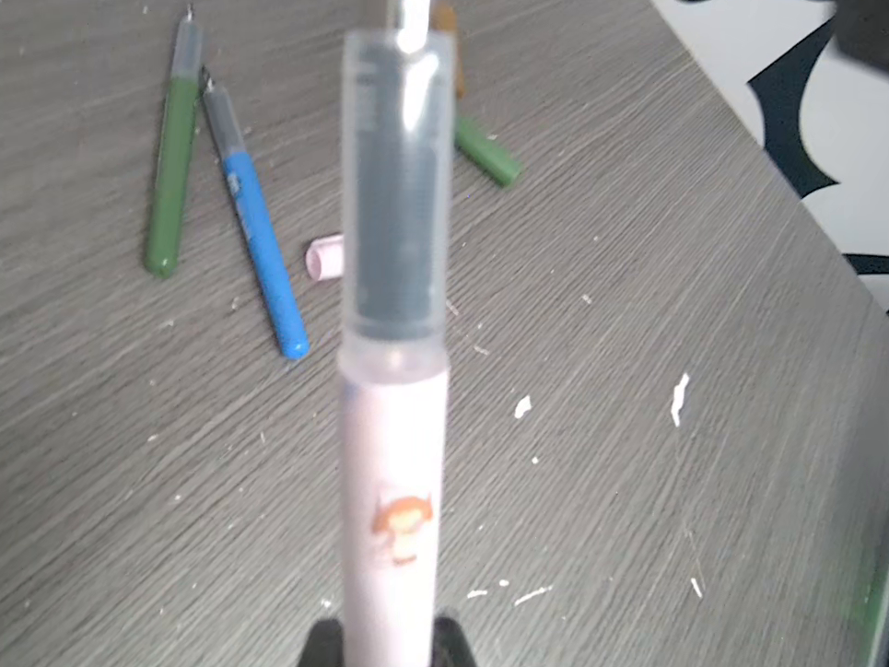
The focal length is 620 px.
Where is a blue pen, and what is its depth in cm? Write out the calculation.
Location: (219, 110)
Opposite edges: (206, 71), (300, 357)
Span in pixels = sqrt((300 - 206)^2 + (357 - 71)^2) = 301 px
Real span ≈ 12.3 cm
Distance from the camera = focal length * real span / span in pixels = 620 * 12.3 / 301 = 25.3 cm
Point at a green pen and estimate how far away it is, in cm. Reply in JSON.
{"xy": [188, 40], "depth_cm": 25.8}
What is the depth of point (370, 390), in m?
0.059
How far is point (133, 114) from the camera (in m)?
0.241
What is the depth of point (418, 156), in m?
0.055
